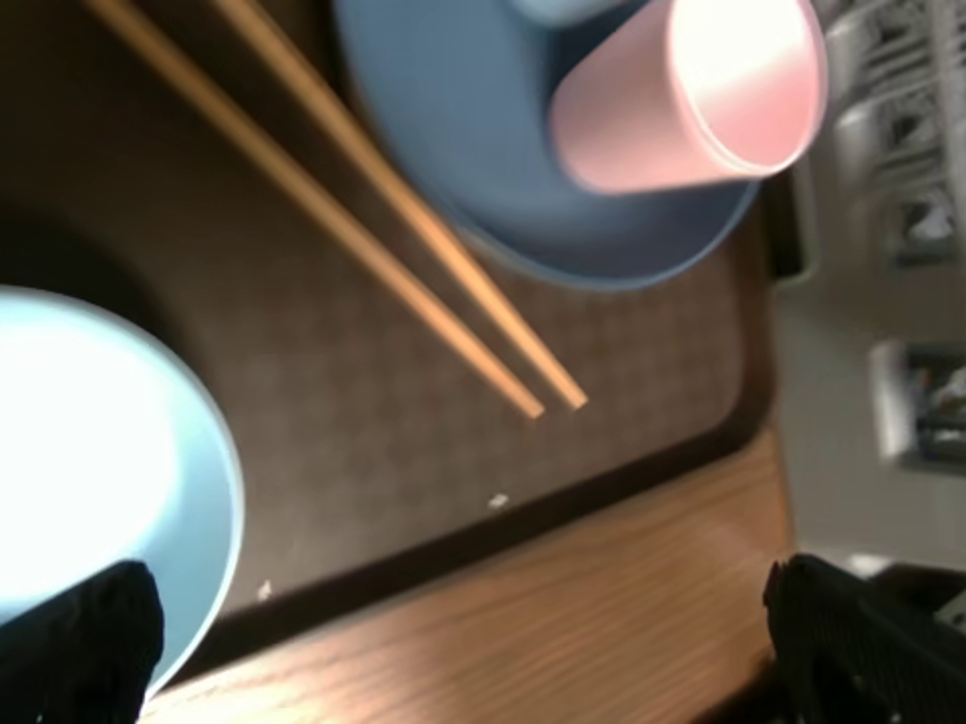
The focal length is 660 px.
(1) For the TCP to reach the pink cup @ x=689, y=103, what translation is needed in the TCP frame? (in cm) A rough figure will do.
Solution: right: 7 centimeters, up: 6 centimeters, forward: 15 centimeters
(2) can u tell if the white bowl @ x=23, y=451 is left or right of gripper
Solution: left
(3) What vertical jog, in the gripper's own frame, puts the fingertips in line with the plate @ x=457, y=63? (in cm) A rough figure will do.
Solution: up: 6 centimeters
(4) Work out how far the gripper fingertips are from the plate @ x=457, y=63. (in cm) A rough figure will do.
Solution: 23 centimeters
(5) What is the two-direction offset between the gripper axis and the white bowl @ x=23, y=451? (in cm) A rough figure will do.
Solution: left: 13 centimeters, down: 4 centimeters
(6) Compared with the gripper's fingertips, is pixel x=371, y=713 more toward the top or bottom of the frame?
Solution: bottom
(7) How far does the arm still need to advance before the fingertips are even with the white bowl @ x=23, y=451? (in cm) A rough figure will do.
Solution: 10 centimeters
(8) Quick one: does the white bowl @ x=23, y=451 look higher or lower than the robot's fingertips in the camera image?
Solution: higher
